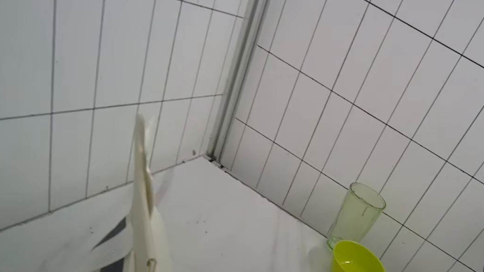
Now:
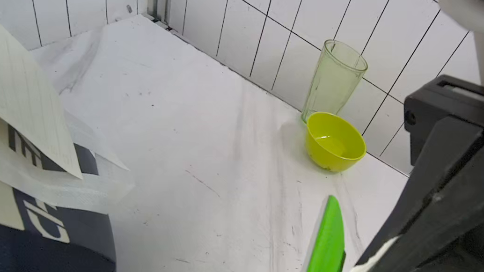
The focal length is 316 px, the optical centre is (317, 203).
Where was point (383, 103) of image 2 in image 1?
[399, 232]
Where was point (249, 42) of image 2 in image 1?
[285, 178]
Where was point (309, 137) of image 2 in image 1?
[335, 262]
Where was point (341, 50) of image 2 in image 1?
[363, 191]
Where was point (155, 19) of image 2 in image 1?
[211, 159]
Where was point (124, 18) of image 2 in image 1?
[189, 160]
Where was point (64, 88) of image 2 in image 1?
hidden
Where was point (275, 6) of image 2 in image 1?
[309, 154]
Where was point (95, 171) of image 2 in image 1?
out of view
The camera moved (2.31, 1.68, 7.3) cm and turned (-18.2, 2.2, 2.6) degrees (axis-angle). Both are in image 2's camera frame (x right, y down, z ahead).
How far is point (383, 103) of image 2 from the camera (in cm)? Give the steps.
In image 1: (399, 232)
Lens distortion: small, but non-square pixels can throw off triangulation
Depth by eye ~ 65.7 cm
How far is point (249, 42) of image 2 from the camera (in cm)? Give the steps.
In image 1: (285, 178)
Lens distortion: small, but non-square pixels can throw off triangulation
Depth by eye ~ 65.6 cm
